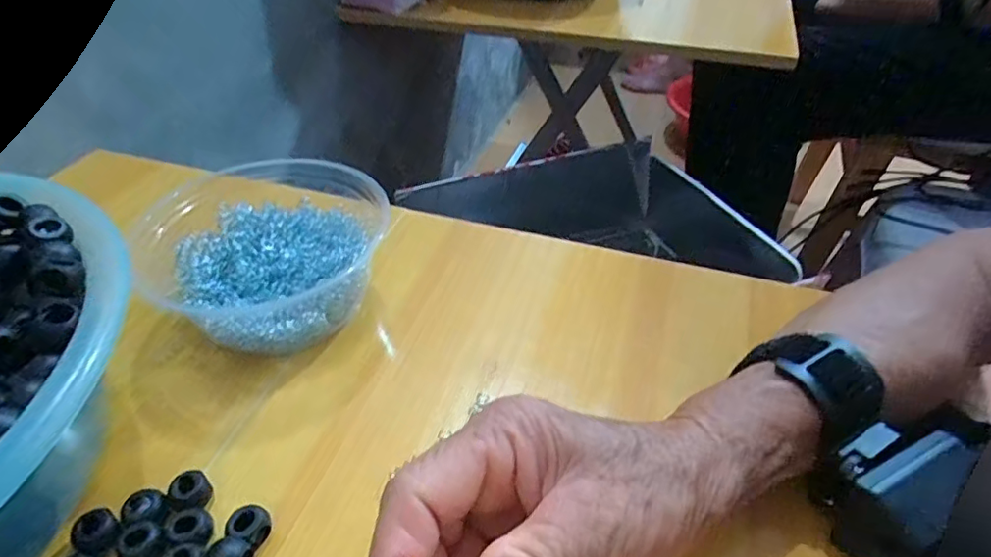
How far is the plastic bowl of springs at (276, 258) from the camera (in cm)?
33.9
